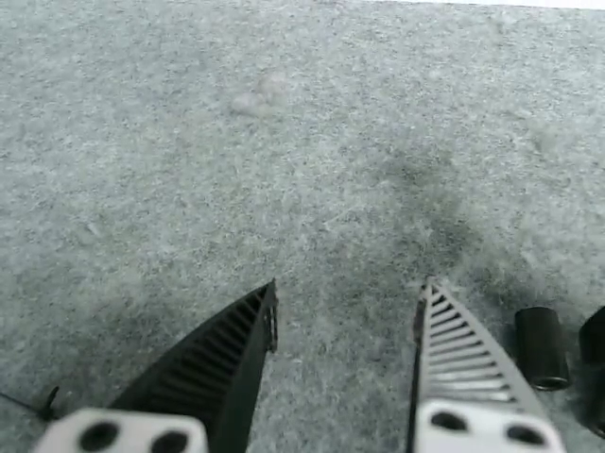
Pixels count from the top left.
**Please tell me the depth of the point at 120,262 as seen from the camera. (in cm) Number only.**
22.4

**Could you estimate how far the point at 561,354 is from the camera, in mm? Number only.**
180

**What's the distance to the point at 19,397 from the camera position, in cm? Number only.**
18.4

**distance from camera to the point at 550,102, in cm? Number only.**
29.9

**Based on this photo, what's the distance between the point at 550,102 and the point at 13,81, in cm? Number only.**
39.2

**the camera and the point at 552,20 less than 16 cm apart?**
no

